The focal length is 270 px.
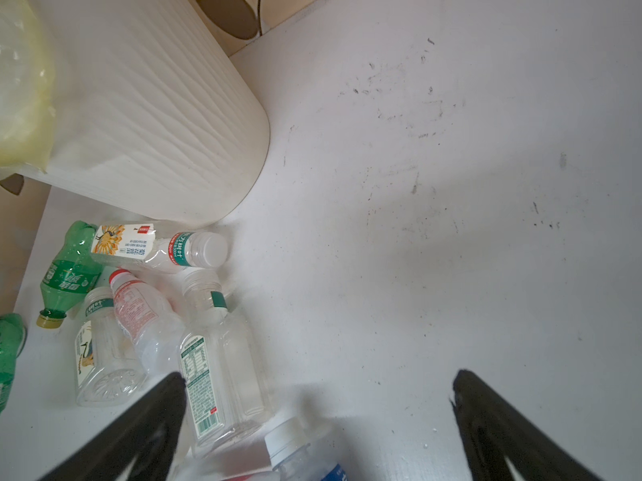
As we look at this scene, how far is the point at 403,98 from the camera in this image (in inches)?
12.02

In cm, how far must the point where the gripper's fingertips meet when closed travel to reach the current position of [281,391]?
19.8

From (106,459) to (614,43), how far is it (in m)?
0.404

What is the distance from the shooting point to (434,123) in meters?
0.280

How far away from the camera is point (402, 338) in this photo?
23.5 cm

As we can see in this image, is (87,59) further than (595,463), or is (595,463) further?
(87,59)

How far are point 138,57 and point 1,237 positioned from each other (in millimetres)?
729

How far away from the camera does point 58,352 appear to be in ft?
1.473

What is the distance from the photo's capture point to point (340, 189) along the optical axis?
30.5 cm

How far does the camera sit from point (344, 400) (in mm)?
240

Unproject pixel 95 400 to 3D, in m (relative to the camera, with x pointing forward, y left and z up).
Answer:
(0.298, 0.247, -0.164)

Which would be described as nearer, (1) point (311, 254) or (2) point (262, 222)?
(1) point (311, 254)

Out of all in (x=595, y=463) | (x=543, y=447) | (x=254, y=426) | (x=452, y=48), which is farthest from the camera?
(x=452, y=48)

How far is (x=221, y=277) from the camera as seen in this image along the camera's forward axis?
1.123 ft

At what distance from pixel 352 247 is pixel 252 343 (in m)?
0.146

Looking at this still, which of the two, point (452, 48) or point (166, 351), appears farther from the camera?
point (452, 48)

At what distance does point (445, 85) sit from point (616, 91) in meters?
0.135

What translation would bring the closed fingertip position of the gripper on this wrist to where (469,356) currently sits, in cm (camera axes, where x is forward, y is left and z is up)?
(11.6, -11.6, -3.6)

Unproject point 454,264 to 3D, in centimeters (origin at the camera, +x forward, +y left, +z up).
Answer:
(23.4, -11.6, -1.9)

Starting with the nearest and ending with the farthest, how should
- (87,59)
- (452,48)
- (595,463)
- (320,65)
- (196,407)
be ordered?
(595,463) → (87,59) → (196,407) → (452,48) → (320,65)

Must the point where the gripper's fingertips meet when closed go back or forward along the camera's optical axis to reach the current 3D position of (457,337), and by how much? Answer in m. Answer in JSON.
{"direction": "forward", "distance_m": 0.123}

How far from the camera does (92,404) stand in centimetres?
29.7

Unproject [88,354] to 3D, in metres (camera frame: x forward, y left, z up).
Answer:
(0.306, 0.262, -0.120)

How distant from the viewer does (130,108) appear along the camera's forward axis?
0.225 m

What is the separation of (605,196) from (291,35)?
453 mm

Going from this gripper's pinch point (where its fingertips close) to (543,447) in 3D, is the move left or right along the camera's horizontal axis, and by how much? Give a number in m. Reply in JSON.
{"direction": "right", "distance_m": 0.053}

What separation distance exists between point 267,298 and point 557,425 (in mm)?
255
